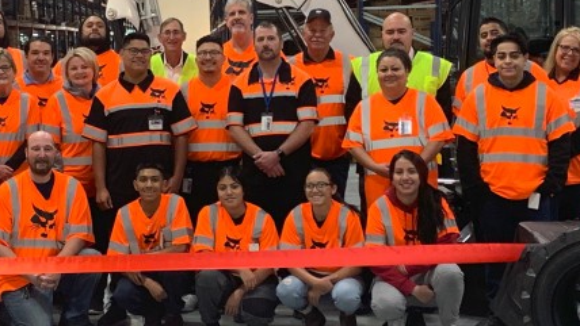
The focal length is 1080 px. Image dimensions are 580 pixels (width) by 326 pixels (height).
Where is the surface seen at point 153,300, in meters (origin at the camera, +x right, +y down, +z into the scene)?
(-0.82, 0.83, 6.47)

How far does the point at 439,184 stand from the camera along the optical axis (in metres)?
7.60

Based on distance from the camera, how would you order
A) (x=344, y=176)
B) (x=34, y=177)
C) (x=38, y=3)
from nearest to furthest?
(x=34, y=177) → (x=344, y=176) → (x=38, y=3)

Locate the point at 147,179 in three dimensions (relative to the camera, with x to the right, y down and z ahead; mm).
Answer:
(-838, 96, 6272)

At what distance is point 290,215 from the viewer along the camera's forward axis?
20.9 feet

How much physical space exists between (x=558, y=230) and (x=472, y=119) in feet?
4.81

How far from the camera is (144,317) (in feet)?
21.5

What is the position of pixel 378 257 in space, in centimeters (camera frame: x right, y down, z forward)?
(43, 46, 534)

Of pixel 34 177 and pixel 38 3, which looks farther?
pixel 38 3

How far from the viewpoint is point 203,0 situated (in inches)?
1783

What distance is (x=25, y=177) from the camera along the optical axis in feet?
20.7

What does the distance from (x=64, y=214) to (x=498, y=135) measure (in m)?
2.58

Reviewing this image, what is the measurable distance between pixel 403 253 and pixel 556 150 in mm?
1543

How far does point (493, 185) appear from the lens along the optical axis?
6.42 metres

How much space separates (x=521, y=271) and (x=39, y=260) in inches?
91.7

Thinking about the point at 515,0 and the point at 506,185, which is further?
the point at 515,0

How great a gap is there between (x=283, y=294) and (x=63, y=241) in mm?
1350

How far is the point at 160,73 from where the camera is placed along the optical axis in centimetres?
791

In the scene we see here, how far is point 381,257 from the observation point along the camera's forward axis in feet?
17.5

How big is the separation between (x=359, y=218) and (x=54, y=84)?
248 centimetres

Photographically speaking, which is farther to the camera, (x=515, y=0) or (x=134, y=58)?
(x=515, y=0)

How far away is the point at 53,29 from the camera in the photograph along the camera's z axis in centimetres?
2692

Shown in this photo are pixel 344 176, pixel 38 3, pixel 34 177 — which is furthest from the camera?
pixel 38 3
